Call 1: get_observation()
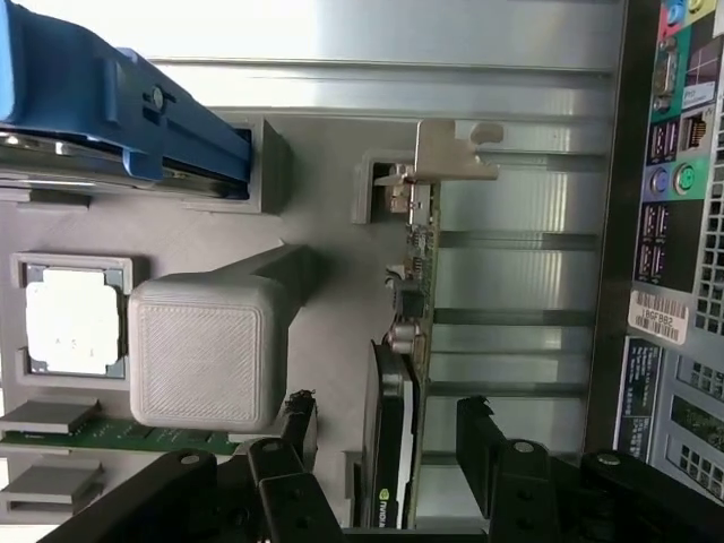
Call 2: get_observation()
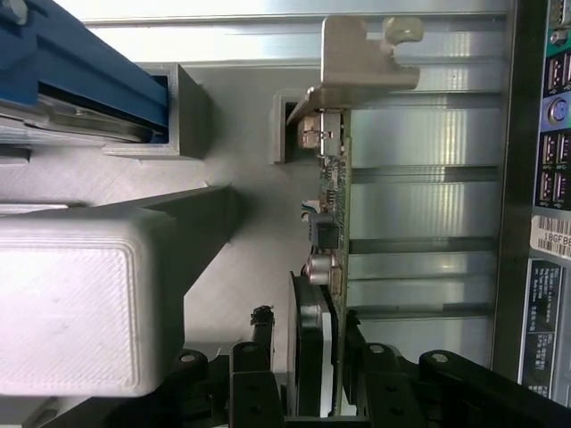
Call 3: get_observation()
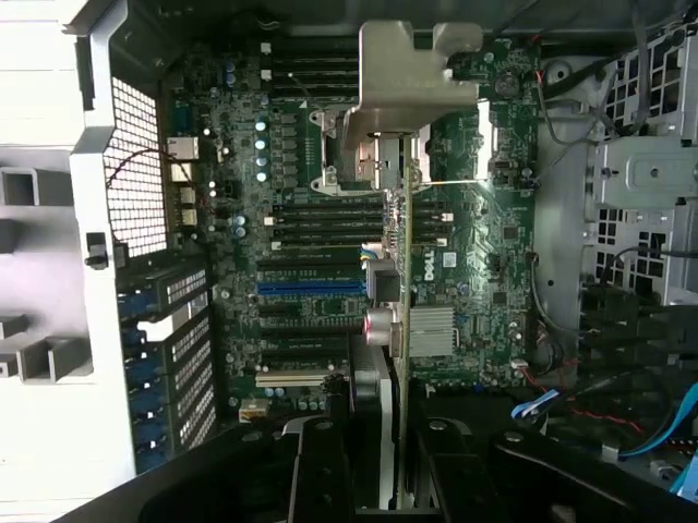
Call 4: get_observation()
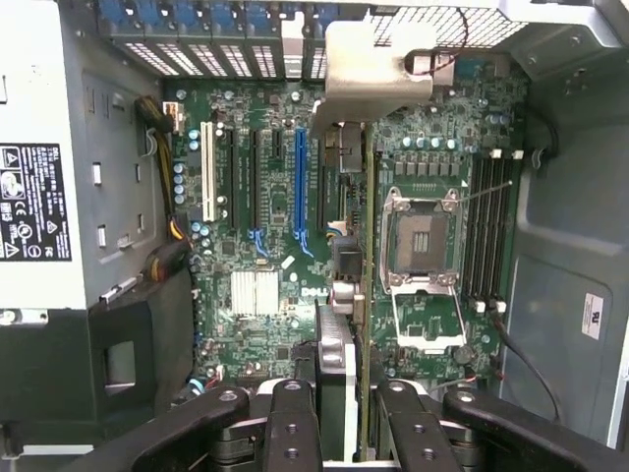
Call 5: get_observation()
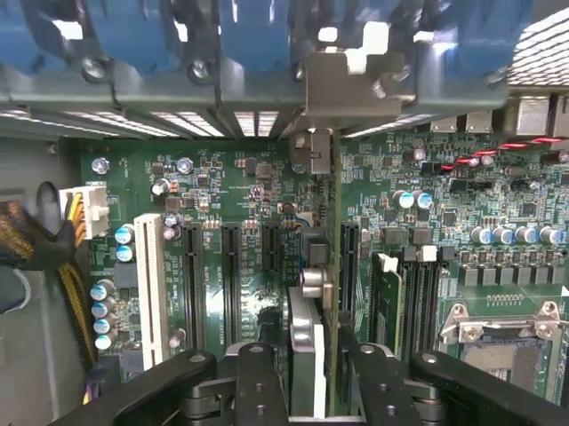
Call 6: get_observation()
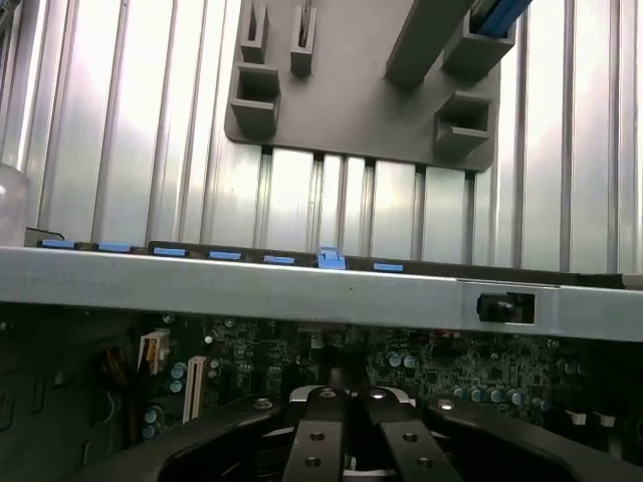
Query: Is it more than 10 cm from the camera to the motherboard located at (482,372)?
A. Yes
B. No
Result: A. Yes
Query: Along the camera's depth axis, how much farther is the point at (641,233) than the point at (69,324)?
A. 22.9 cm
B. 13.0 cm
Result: B. 13.0 cm
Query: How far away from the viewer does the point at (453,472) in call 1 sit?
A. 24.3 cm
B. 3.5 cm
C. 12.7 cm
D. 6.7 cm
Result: A. 24.3 cm
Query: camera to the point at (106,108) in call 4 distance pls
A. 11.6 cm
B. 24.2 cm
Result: B. 24.2 cm
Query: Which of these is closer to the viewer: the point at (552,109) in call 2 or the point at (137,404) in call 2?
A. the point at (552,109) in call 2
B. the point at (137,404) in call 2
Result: B. the point at (137,404) in call 2
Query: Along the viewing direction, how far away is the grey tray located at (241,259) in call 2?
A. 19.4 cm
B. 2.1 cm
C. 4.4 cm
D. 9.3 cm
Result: A. 19.4 cm
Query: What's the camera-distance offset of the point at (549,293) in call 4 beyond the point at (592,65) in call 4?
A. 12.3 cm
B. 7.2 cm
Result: B. 7.2 cm
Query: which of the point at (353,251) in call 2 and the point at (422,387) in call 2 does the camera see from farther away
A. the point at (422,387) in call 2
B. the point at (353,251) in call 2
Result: B. the point at (353,251) in call 2
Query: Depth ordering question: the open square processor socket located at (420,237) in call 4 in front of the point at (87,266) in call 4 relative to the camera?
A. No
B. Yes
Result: A. No
